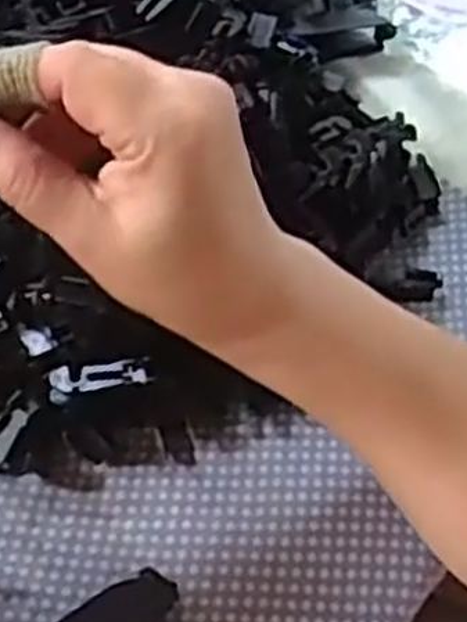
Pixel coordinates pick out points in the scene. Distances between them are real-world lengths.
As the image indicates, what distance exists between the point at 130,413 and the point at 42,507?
4.7cm

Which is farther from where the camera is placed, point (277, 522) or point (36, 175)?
point (277, 522)

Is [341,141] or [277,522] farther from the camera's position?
[341,141]

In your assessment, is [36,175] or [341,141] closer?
[36,175]

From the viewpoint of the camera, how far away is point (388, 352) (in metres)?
0.339

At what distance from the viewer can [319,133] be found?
1.410 feet

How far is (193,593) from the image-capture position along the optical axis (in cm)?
36.5

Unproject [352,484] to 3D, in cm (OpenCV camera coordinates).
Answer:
(4.4, 6.3, 38.8)

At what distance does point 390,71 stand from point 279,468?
221 mm

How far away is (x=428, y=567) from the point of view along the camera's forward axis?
376 mm

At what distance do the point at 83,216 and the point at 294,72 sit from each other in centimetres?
17.4

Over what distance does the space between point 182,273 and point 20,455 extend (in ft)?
0.374

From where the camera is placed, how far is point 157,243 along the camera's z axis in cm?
29.5

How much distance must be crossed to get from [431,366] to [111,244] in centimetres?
11.8

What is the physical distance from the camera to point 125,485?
38.3 cm

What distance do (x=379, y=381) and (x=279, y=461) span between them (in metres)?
0.071

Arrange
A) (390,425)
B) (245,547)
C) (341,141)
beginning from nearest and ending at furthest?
(390,425), (245,547), (341,141)

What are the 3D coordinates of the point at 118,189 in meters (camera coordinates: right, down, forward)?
(-0.034, -0.036, 0.294)

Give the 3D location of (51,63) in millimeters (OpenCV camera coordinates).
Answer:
(-52, -71, 284)

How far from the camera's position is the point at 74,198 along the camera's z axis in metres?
0.297

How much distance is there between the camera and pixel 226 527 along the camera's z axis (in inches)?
14.84

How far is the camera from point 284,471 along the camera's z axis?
38.9 centimetres

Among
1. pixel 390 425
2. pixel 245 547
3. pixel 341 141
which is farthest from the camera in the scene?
pixel 341 141
